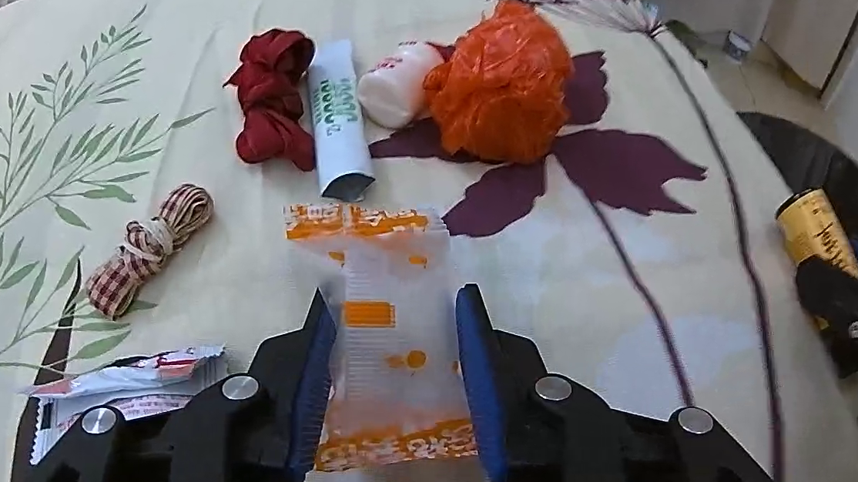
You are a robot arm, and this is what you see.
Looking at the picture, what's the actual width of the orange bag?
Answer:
57 millimetres
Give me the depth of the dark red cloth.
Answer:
179 millimetres
